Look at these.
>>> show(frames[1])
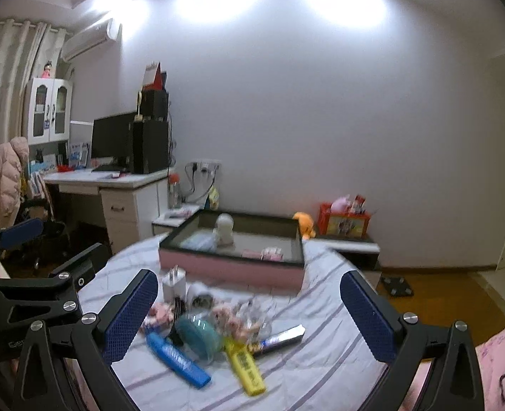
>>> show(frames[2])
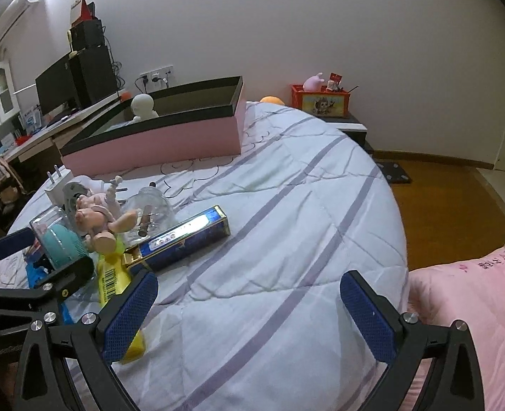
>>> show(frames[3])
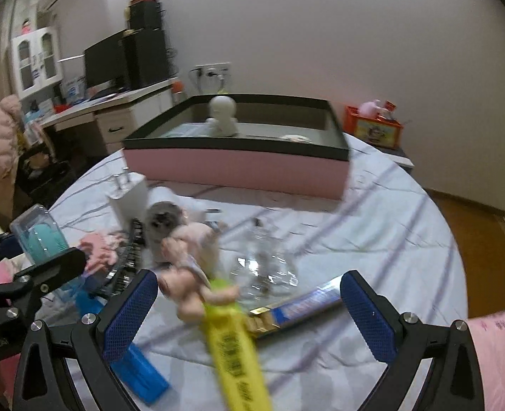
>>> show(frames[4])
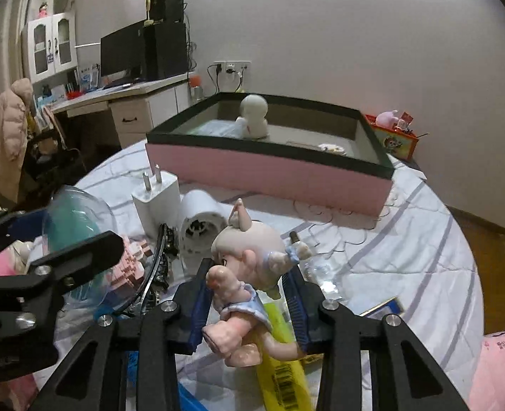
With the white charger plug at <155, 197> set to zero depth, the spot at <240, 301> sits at -0.07 metres.
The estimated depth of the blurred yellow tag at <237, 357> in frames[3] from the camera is 0.10 metres.
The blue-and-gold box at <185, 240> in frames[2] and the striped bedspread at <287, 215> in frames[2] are 0.08 metres apart.
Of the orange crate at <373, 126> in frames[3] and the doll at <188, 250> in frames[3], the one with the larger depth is the orange crate.
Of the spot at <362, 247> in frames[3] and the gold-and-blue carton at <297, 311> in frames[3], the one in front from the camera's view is the gold-and-blue carton at <297, 311> in frames[3].
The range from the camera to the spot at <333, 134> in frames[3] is 0.29 metres.
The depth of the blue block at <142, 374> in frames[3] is 0.09 metres.
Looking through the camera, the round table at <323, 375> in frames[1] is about 0.19 metres away.
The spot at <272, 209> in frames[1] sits 1.59 metres from the camera.
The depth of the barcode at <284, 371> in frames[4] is 0.09 metres.
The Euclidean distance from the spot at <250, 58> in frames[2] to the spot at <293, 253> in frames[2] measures 1.35 metres.
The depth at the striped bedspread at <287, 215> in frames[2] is 0.16 metres.
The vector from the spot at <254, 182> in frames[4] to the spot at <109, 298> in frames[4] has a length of 0.17 metres.
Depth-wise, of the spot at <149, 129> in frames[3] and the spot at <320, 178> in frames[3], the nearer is the spot at <320, 178> in frames[3].
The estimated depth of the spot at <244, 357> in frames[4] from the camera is 0.08 metres.
